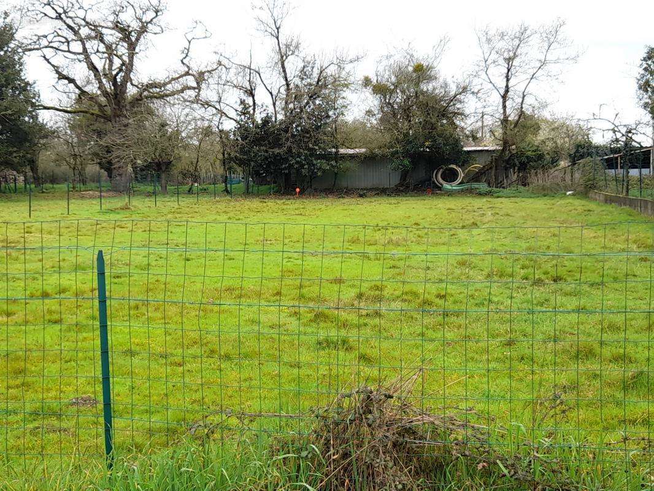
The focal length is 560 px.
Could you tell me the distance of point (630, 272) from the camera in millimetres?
8219

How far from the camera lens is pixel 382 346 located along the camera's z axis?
5344mm

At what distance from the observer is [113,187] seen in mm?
30953

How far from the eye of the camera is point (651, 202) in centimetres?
1389

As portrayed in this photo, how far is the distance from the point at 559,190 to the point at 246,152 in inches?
613

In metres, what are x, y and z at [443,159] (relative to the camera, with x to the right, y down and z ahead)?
(6.48, -4.78, 31.08)

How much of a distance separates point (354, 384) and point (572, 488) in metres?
1.44

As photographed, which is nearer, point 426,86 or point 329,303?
point 329,303

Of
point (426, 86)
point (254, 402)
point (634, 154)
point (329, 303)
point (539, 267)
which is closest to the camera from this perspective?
point (254, 402)

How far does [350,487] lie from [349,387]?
3.95 ft

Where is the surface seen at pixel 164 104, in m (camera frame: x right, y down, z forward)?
(-8.87, -7.73, 30.64)

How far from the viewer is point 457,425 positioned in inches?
120

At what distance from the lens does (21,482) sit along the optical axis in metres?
2.86

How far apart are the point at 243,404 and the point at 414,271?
201 inches

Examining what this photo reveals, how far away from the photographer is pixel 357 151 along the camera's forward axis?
31.7 m

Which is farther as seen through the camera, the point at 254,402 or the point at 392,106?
the point at 392,106

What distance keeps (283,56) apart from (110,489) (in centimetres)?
2861

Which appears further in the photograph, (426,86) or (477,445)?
(426,86)

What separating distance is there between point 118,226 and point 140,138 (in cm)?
1529

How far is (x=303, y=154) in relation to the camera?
2933 cm

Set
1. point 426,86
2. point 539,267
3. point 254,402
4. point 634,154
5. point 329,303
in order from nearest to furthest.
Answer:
point 254,402 < point 329,303 < point 539,267 < point 634,154 < point 426,86

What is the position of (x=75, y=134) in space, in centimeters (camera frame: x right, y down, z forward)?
(-1602, -706, 3575)

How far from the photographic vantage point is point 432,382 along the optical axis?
4.39m
